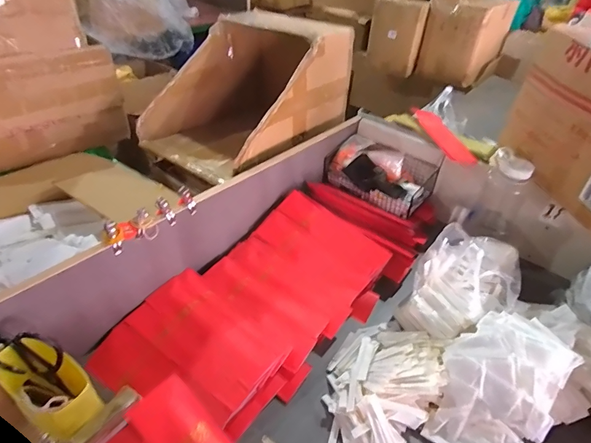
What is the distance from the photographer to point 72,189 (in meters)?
0.910

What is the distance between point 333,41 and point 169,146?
0.522 metres

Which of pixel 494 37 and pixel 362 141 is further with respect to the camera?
pixel 494 37

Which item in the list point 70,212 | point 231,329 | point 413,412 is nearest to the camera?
point 413,412

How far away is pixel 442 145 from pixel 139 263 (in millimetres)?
779

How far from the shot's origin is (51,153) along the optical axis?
3.772 ft

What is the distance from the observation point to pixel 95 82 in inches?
44.54

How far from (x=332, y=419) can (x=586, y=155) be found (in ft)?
2.287

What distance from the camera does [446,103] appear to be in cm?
119.8

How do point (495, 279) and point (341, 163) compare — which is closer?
point (495, 279)

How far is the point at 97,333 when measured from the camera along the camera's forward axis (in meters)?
0.692

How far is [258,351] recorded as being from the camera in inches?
25.86

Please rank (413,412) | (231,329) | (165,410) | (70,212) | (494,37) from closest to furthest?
1. (165,410)
2. (413,412)
3. (231,329)
4. (70,212)
5. (494,37)

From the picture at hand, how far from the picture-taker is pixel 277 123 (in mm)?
914

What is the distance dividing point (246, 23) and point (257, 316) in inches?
35.10

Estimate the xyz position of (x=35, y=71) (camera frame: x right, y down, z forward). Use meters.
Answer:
(-0.685, -0.394, 1.039)

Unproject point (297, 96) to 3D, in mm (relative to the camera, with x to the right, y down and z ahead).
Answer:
(6, -304, 937)

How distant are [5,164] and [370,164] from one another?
3.317 feet

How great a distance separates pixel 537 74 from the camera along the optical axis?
2.753ft

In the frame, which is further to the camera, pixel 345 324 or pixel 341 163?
pixel 341 163

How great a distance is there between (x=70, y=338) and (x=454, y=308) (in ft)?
2.258

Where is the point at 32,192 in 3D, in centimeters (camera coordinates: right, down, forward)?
(-63.6, -7.0, 94.5)

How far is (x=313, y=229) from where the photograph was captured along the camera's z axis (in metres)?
0.865
